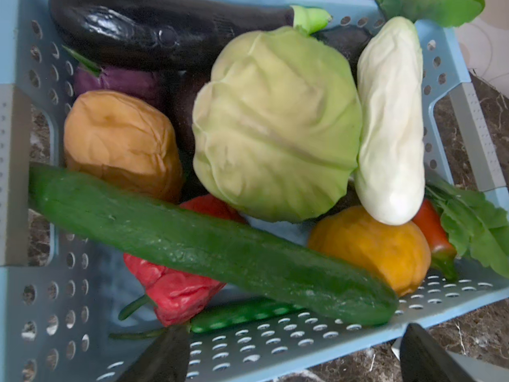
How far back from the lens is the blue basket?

12.0 cm

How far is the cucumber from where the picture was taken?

12.6 cm

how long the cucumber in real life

19.2 cm

